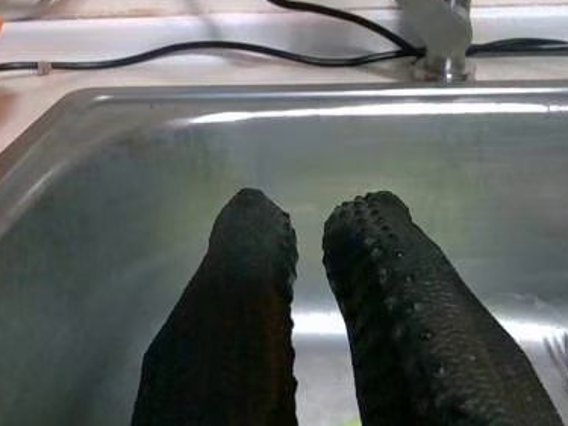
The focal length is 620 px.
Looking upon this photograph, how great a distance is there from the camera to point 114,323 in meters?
0.363

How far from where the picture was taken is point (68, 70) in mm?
457

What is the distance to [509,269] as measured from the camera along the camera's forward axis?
0.419 m

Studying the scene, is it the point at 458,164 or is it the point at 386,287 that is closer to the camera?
the point at 386,287

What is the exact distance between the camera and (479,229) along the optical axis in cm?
40.7

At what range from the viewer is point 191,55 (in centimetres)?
45.5

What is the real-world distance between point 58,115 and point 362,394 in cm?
34.2

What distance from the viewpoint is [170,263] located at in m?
0.392

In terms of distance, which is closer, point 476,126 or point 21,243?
point 21,243

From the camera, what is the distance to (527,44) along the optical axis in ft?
1.433

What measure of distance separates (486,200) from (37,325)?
0.279m

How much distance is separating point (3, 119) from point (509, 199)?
33.1 cm

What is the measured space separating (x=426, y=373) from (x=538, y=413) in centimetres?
1.1

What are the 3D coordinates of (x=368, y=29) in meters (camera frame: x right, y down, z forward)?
(0.063, -0.136, 0.439)

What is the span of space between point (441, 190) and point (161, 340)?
34.5cm

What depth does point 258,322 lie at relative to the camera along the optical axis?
0.070 meters

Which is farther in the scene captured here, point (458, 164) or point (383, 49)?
point (383, 49)

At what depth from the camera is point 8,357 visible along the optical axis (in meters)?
0.265

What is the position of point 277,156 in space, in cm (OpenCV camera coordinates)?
(-0.4, -3.7, 38.9)

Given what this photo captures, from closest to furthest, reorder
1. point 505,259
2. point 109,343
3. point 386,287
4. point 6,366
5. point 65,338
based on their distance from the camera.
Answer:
point 386,287 → point 6,366 → point 65,338 → point 109,343 → point 505,259

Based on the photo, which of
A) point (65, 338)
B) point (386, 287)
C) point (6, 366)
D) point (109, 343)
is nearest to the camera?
point (386, 287)

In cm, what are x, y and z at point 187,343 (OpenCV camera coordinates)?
(-1.1, 1.4, 6.8)

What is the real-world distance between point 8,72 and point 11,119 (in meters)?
0.098
